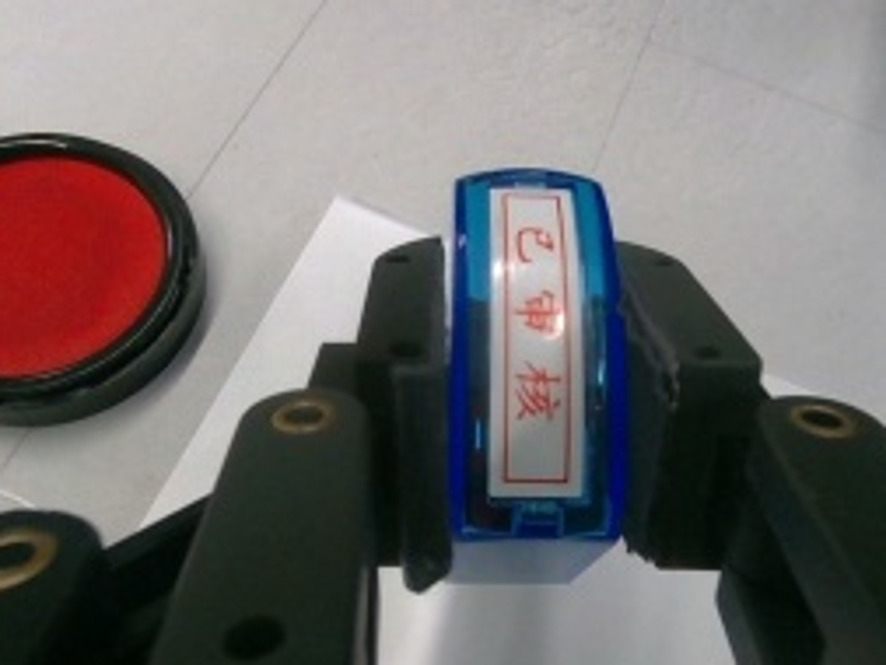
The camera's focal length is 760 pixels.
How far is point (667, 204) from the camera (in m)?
0.20
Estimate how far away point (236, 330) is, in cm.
17.6
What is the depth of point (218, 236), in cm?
18.6
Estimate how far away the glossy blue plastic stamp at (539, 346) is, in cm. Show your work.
Actual size ≈ 5.0 cm
Edge pixels: (539, 173), (539, 537)
Apparent size = 537 - 173 = 364 px
Depth = focal length × actual size / apparent size = 760 × 5.0 / 364 = 10.4 cm
